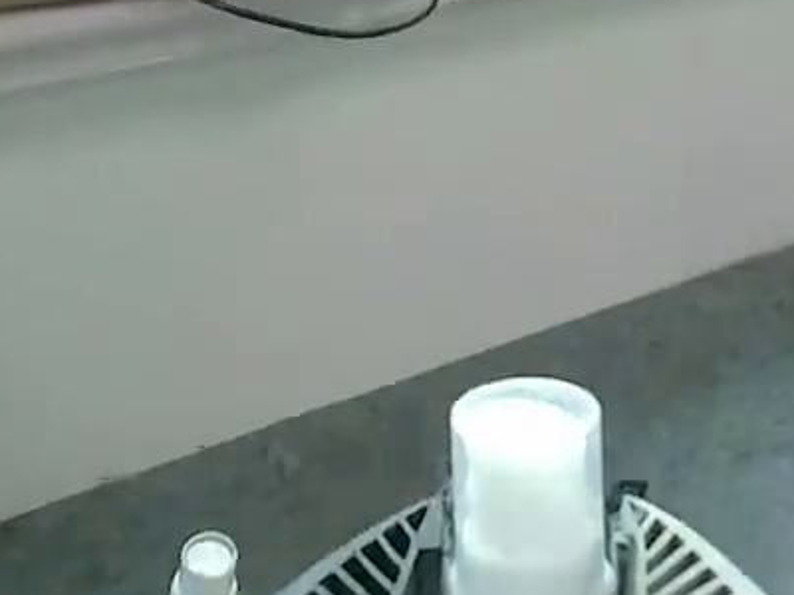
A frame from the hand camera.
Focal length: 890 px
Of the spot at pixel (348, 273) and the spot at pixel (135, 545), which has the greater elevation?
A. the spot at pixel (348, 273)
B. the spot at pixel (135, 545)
A
